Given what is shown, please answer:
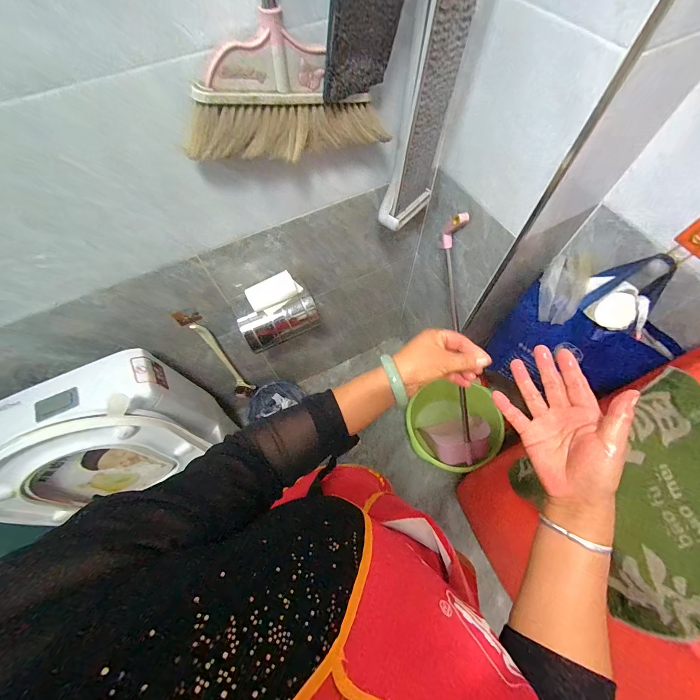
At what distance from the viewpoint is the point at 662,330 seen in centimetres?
68.6

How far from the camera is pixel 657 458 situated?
45.7 centimetres

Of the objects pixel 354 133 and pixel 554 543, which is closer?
pixel 554 543

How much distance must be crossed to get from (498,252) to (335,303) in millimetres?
517

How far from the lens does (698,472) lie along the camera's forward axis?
442mm

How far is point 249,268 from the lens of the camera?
758 millimetres

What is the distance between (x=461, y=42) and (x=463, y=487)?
1229mm

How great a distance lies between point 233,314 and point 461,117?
0.710 meters

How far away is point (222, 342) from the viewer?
91.5 centimetres

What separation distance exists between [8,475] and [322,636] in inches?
28.56

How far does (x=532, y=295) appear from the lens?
784mm

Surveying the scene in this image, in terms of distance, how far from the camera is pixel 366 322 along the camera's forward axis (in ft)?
4.331

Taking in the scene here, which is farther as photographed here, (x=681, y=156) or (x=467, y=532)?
(x=467, y=532)

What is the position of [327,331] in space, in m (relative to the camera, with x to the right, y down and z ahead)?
(-0.085, -0.068, 1.161)

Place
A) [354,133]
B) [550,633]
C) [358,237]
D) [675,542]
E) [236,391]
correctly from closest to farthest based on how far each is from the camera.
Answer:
[550,633] → [675,542] → [354,133] → [358,237] → [236,391]

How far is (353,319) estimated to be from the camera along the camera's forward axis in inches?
47.59

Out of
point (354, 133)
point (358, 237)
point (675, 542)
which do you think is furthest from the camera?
point (358, 237)

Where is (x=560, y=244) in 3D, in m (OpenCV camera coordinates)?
(0.534, -0.266, 0.789)

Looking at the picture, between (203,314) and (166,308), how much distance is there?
84 mm

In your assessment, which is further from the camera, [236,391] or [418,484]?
[418,484]

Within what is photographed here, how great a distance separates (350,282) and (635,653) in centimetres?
114.6

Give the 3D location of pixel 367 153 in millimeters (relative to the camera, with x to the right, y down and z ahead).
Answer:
(35, -399, 632)

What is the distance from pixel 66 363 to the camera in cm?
69.9
